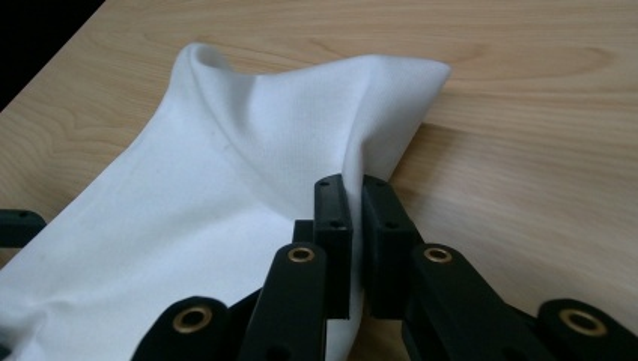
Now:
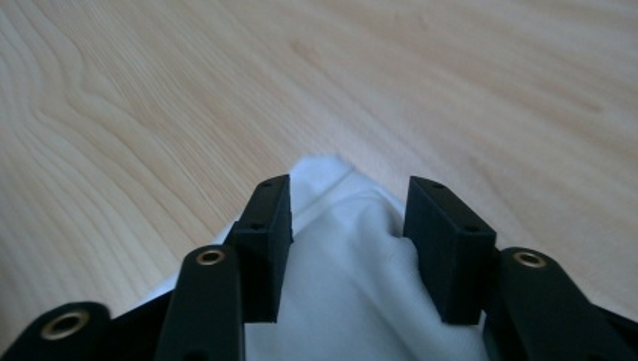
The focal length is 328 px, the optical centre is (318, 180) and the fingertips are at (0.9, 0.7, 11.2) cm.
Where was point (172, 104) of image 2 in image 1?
[130, 108]
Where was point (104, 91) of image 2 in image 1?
[88, 123]
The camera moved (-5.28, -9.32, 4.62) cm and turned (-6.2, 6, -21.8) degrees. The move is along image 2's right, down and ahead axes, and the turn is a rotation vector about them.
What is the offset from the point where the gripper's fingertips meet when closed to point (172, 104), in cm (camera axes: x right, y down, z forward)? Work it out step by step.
In image 1: (130, 108)
Lens distortion: small
With the camera's turn undone = (130, 108) rotated by (6.2, -6, 21.8) degrees = (125, -15)
Parallax in y = -15 - 104 = -119 px
Pixels from centre = -15 - 180 = -195 px
Depth = (focal length * move down - pixels from centre * move ahead) / parallax = (328 * (-9.32) - (-195) * 4.62) / (-119) = (-3056.96 - (-900.9)) / (-119) = -2156.06 / (-119) = 18.1 cm
Right of the camera = (x - centre x) * depth / focal length = (172 - 318) * 18.1 / 328 = -8.1 cm
Down from the camera = (y - centre y) * depth / focal length = (104 - 180) * 18.1 / 328 = -4.2 cm
Offset = (right, down, depth) - fingertips = (-8.1, -4.2, 18.1) - (0.9, 0.7, 11.2) = (-9.0, -4.9, 6.9) cm
Would closing now pinch that exact spot? no
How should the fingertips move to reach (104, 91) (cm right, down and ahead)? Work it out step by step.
In image 1: (88, 123)
Lens distortion: small
With the camera's turn undone = (88, 123) rotated by (6.2, -6, 21.8) degrees = (73, -20)
Parallax in y = -20 - 91 = -111 px
Pixels from centre = -20 - 180 = -200 px
Depth = (focal length * move down - pixels from centre * move ahead) / parallax = (328 * (-9.32) - (-200) * 4.62) / (-111) = (-3056.96 - (-924)) / (-111) = -2132.96 / (-111) = 19.2 cm
Right of the camera = (x - centre x) * depth / focal length = (104 - 318) * 19.2 / 328 = -12.5 cm
Down from the camera = (y - centre y) * depth / focal length = (91 - 180) * 19.2 / 328 = -5.2 cm
Offset = (right, down, depth) - fingertips = (-12.5, -5.2, 19.2) - (0.9, 0.7, 11.2) = (-13.4, -5.9, 8.0) cm
Would closing now pinch that exact spot? no
